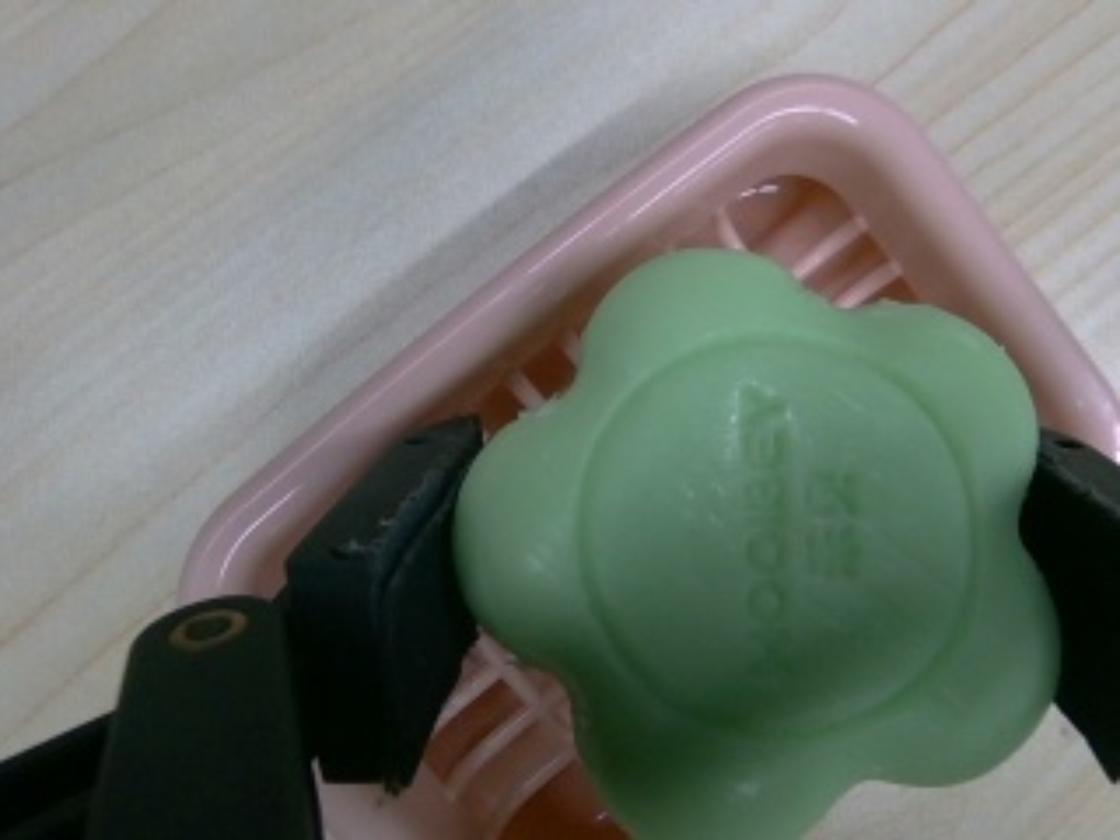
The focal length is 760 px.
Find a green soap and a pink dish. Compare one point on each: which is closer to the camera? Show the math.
Green soap: at (743, 558), depth ~ 7.4 cm
Pink dish: at (806, 180), depth ~ 12.2 cm
Comparison: 7.4 < 12.2
Closer: green soap
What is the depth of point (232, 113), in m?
0.125
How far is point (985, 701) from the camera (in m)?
0.075
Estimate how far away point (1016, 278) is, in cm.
10.9
